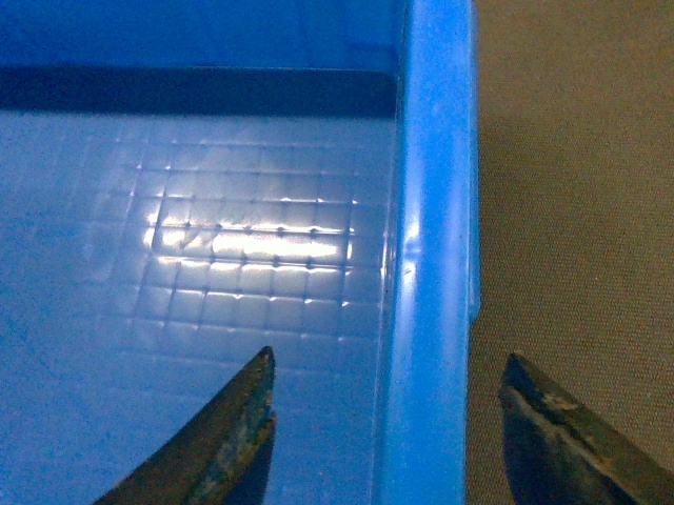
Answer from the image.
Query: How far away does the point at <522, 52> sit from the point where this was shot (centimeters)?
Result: 31.4
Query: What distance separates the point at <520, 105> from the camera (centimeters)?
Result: 29.7
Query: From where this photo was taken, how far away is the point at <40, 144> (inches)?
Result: 11.8
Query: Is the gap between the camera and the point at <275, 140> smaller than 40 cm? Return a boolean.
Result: True
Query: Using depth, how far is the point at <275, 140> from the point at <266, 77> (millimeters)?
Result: 52
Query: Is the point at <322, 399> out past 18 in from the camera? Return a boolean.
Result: False
